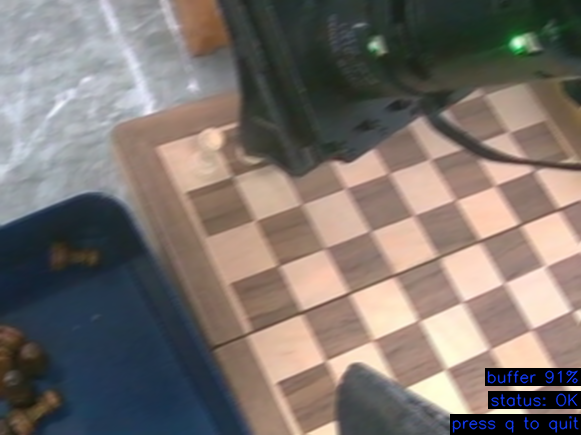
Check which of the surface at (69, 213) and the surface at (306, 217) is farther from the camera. The surface at (306, 217).
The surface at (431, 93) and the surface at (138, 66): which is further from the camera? The surface at (138, 66).
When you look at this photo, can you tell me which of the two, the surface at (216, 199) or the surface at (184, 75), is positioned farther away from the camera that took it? The surface at (184, 75).
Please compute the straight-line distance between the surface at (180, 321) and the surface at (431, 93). 16.0 cm.
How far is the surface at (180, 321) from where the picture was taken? 35.4 cm.
